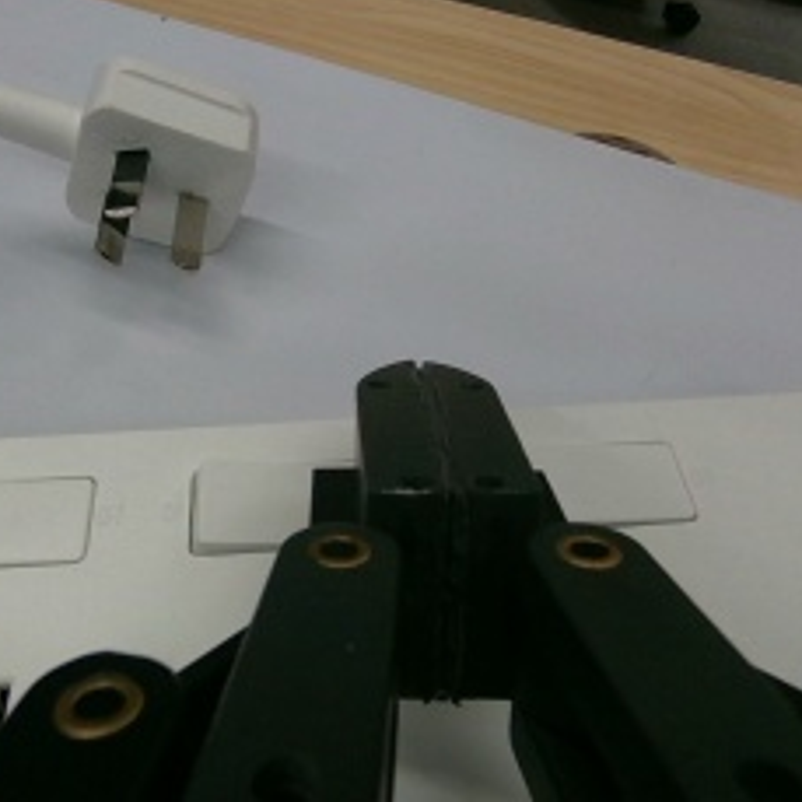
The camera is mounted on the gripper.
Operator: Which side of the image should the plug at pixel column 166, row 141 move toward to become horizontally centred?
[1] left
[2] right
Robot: [2] right
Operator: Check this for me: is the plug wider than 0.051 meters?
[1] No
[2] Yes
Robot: [1] No
